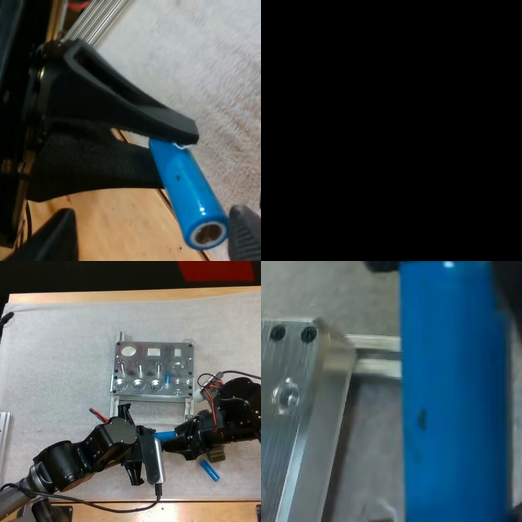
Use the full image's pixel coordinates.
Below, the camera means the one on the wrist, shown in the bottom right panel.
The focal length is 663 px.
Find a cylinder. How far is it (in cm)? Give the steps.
Position in the image: (454, 445)
Edges: (405, 435), (510, 432)
Size in pixels = sqrt((510 - 405)^2 + (435 - 432)^2) = 105 px
Physical size: about 1.4 cm
Depth = focal length * physical size / size in pixels = 663 * 1.4 / 105 = 8.8 cm
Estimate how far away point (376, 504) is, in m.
0.379
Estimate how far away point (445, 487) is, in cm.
8.2
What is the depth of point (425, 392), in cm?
8.2
